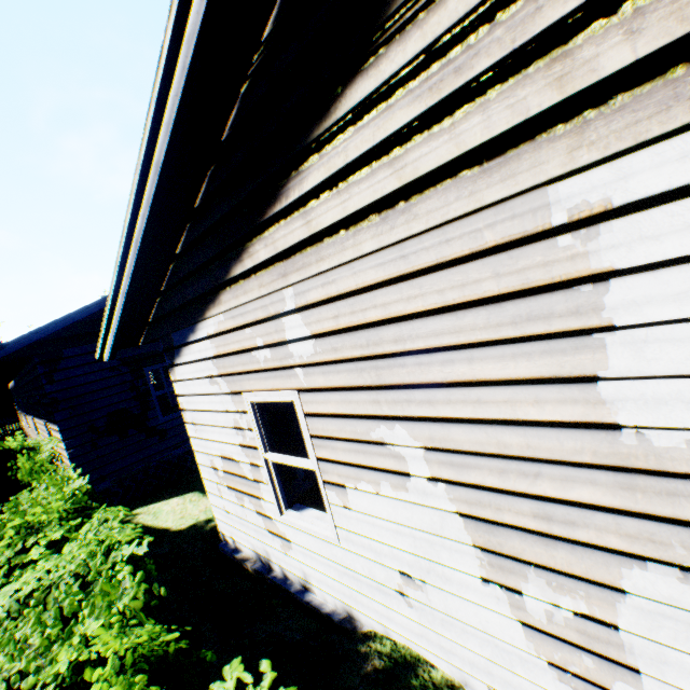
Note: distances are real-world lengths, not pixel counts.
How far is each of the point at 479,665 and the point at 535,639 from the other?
669 millimetres

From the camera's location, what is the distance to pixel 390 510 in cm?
281

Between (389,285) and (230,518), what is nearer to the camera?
(389,285)

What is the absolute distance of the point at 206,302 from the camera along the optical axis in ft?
13.3

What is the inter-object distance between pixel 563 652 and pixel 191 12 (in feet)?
15.0

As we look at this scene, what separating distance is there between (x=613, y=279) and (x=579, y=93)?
0.79 meters

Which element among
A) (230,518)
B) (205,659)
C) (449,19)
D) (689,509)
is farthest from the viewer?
(230,518)

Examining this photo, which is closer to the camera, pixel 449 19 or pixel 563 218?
pixel 563 218

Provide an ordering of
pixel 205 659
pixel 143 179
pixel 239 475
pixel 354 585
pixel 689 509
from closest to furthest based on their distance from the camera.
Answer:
pixel 689 509, pixel 205 659, pixel 143 179, pixel 354 585, pixel 239 475

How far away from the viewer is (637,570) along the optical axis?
1723 mm

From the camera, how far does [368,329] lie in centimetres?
251

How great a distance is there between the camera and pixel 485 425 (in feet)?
6.81

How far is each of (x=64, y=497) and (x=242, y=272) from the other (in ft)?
9.20

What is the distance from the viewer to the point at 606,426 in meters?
1.66

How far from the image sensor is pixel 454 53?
67.2 inches

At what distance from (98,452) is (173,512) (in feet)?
8.72

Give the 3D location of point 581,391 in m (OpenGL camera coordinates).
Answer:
(1.16, -0.23, -1.70)

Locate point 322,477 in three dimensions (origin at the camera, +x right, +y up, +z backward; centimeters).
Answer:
(-21, -128, -333)

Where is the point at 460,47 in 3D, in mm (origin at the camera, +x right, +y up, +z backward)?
(565, 1449, -1683)

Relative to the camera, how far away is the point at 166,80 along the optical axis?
244 cm

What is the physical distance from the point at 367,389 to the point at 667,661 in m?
2.12

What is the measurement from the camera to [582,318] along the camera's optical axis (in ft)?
5.31

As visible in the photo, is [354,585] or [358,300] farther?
[354,585]
